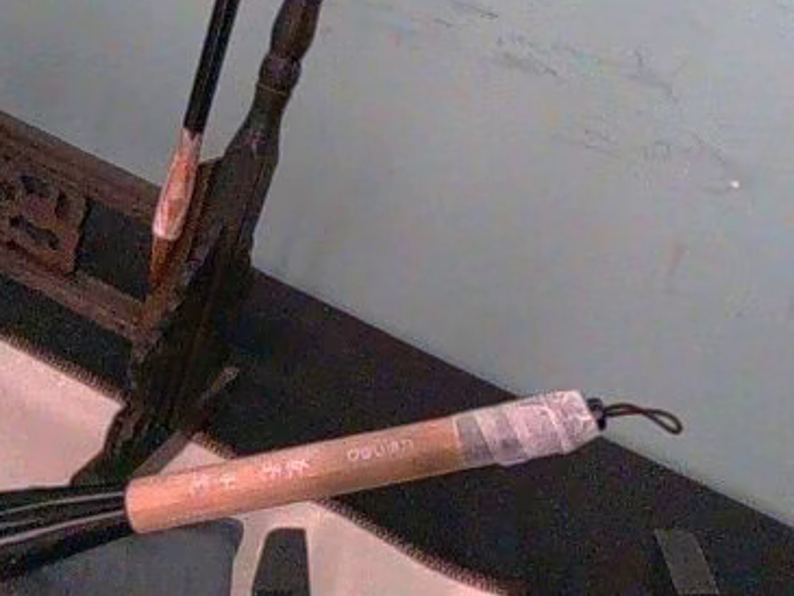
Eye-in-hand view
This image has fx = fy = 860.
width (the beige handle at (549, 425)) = 13 mm.
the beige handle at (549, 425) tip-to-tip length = 113 mm.
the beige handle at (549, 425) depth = 202 mm.
